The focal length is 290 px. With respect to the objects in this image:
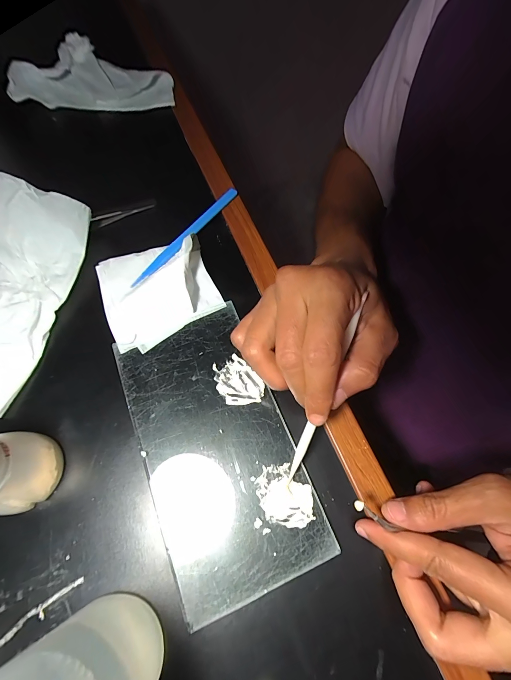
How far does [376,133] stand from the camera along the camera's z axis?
0.973 feet

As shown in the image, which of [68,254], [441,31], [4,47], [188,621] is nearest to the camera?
[188,621]

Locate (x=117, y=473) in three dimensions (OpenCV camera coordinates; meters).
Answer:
(-0.094, 0.093, 0.201)

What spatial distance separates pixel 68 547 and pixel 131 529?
40mm

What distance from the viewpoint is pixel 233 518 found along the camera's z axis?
0.606ft

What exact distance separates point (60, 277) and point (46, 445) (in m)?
0.140

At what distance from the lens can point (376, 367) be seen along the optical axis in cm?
17.1

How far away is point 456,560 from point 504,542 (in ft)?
0.101

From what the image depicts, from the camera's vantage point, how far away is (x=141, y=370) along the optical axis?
23.1 cm

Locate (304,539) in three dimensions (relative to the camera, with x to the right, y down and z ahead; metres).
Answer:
(0.032, 0.129, 0.177)

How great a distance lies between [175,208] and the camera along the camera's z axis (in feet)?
2.000

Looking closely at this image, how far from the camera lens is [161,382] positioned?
0.225m

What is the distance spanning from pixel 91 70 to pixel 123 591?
1.813 feet

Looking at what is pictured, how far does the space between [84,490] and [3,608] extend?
73 millimetres

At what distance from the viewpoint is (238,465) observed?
0.199 meters

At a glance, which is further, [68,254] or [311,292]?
[68,254]

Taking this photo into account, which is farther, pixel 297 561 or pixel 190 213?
pixel 190 213

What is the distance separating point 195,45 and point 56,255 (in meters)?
0.189

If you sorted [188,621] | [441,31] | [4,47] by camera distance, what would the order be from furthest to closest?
[4,47] > [441,31] > [188,621]

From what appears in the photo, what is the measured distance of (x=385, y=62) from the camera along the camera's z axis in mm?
281

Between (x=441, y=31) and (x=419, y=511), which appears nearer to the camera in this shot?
(x=419, y=511)

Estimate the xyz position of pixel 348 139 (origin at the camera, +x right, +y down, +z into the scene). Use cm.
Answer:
(10.6, -22.2, 34.5)

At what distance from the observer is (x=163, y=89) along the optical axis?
0.392 metres
